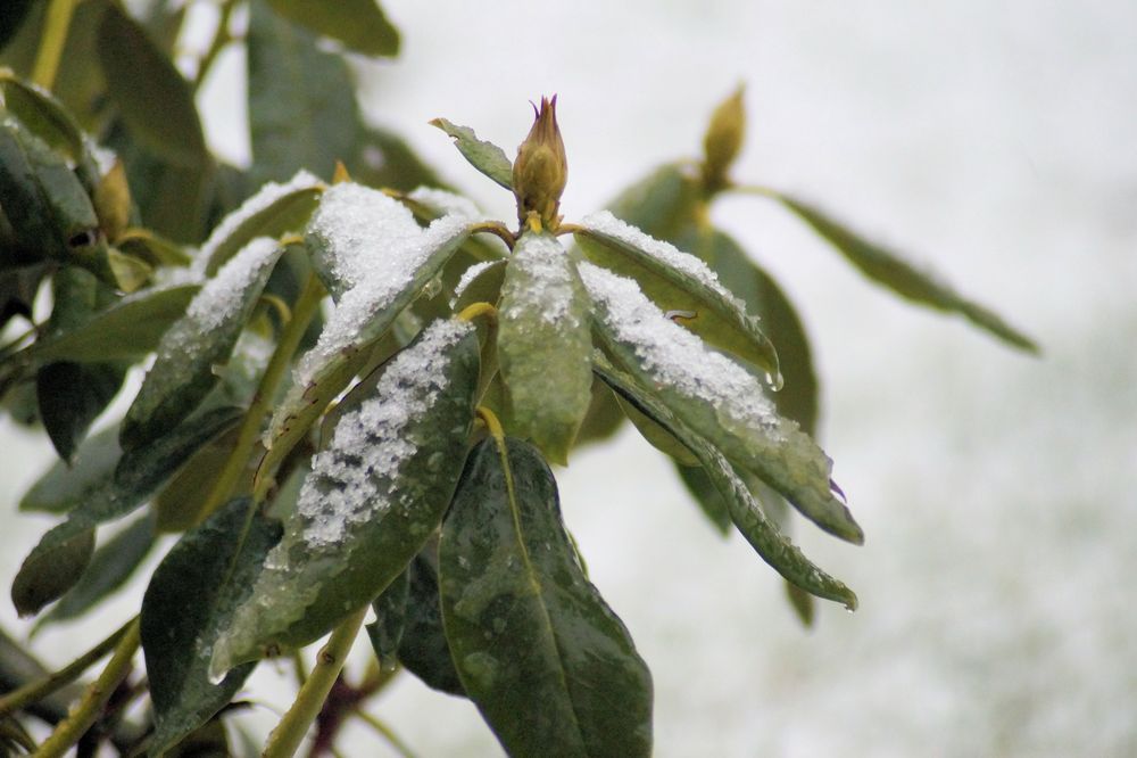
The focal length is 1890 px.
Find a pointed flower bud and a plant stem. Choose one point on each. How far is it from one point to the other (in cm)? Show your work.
Pointed flower bud: at (541, 169), depth ≈ 47.0 cm
Plant stem: at (264, 395), depth ≈ 53.5 cm
Difference across the image ≈ 9.8 cm
Depth difference = 53.5 - 47.0 = 6.5 cm
Straight-line distance = √(difference across the image² + depth difference²) = √(9.8² + 6.5²) = 11.8 cm
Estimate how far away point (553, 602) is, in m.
0.440
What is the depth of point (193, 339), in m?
0.505
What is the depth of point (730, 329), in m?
0.484
